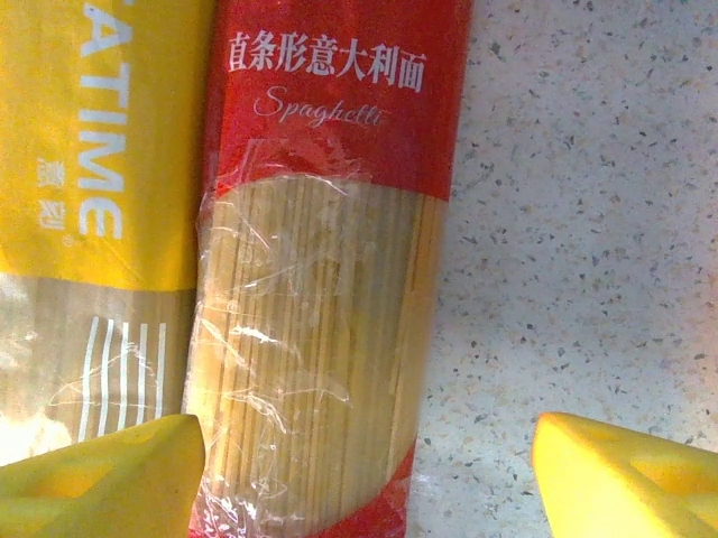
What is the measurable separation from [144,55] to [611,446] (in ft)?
0.513

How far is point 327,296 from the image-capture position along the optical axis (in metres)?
0.130

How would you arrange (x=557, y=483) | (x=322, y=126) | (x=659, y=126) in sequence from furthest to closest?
(x=659, y=126) > (x=322, y=126) > (x=557, y=483)

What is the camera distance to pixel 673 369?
0.510ft

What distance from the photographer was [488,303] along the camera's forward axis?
15.9 centimetres

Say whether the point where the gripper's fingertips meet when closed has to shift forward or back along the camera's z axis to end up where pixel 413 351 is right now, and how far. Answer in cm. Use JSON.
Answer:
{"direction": "forward", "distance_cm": 4.8}

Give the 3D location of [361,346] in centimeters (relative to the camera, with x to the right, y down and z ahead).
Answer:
(0.0, 2.2, 13.2)

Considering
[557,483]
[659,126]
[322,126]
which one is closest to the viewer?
[557,483]

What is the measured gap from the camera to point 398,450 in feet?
0.462

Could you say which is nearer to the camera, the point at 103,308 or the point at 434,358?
the point at 103,308

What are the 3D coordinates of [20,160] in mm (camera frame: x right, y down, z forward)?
(-109, -36, 139)

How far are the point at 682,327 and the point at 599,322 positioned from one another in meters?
0.029

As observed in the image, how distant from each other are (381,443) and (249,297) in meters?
0.061

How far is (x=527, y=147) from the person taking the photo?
6.12 inches

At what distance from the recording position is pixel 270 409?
0.130 m

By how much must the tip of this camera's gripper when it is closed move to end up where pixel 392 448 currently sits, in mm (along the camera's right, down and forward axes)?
(9, 21, 46)

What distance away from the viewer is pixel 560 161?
0.155 meters

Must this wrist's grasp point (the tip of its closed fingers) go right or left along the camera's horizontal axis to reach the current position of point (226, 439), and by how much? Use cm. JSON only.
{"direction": "left", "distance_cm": 4.2}

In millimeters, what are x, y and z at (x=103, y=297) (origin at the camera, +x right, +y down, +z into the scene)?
(-82, 8, 140)

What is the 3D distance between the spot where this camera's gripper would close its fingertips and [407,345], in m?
0.050

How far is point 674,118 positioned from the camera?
15.2 centimetres

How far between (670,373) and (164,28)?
205 millimetres

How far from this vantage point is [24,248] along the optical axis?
0.141 meters

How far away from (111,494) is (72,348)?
0.325 feet

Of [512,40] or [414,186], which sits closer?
[414,186]

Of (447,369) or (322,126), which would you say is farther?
(447,369)

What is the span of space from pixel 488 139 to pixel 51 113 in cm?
14.4
